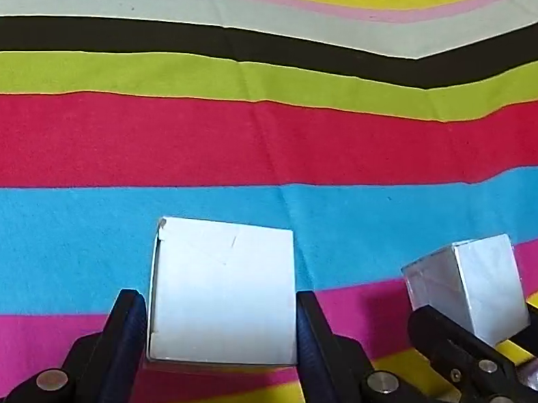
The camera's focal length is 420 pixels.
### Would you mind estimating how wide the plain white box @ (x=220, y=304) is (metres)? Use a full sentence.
Side to side, the width of the plain white box @ (x=220, y=304) is about 0.039 m.

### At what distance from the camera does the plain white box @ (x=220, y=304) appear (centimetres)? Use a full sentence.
From where the picture was taken, the plain white box @ (x=220, y=304) is about 10.5 cm away.

